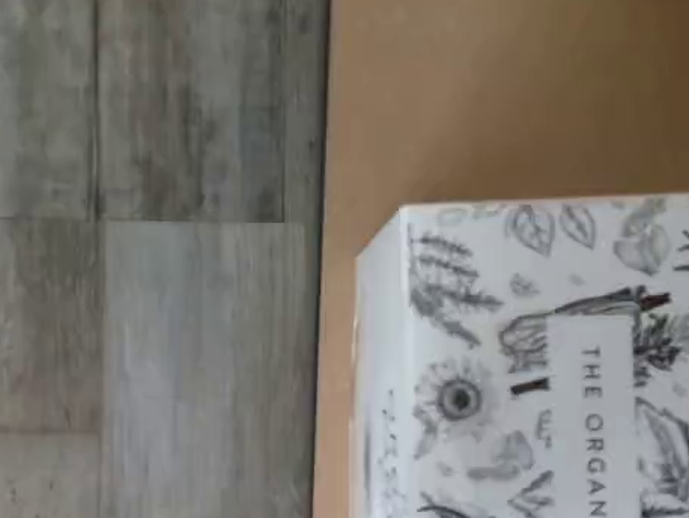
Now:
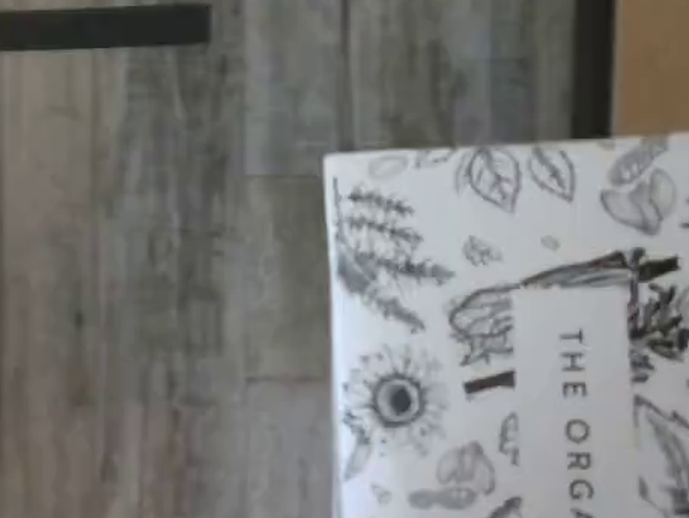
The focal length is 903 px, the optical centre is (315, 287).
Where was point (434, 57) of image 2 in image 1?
[184, 104]
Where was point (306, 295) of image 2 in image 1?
[48, 342]
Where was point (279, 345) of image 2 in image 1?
[18, 394]
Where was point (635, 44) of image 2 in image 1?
[341, 90]
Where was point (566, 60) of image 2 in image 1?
[314, 111]
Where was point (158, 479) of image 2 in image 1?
out of view
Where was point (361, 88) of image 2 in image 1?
[110, 131]
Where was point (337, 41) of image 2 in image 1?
[86, 84]
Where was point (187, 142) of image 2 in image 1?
out of view
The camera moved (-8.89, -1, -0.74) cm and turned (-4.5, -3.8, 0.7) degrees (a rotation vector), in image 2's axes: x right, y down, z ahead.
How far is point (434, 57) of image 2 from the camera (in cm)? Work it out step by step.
Same point in image 1: (184, 104)
Lens distortion: small
With the camera's turn undone = (184, 104) rotated by (4.5, 3.8, -0.7) degrees = (240, 32)
Shift in x = 240 - 434 = -194 px
Pixels from centre = 240 - 315 = -75 px
Depth = (focal length * move right - pixels from centre * move ahead) / shift = (903 * (-8.89) - (-75) * (-0.74)) / (-194) = (-8027.67 - 55.5) / (-194) = -8083.17 / (-194) = 41.7 cm
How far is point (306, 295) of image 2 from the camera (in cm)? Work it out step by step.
Same point in image 1: (48, 342)
Lens distortion: small
With the camera's turn undone = (48, 342) rotated by (4.5, 3.8, -0.7) degrees = (113, 273)
Shift in x = 113 - 306 = -193 px
Pixels from centre = 113 - 315 = -202 px
Depth = (focal length * move right - pixels from centre * move ahead) / shift = (903 * (-8.89) - (-202) * (-0.74)) / (-193) = (-8027.67 - 149.48) / (-193) = -8177.15 / (-193) = 42.4 cm
